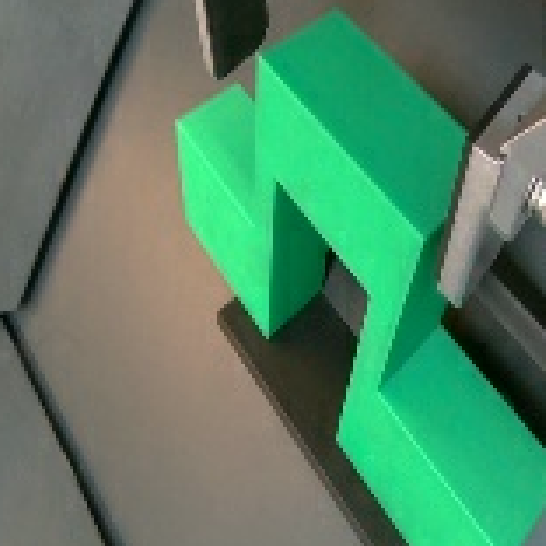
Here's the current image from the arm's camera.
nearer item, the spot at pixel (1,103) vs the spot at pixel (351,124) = spot at pixel (351,124)
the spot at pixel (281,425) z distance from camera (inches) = 10.1
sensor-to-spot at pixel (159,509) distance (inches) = 12.0
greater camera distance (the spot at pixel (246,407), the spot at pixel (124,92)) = spot at pixel (124,92)
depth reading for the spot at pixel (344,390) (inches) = 8.5
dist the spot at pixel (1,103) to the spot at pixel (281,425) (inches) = 8.4
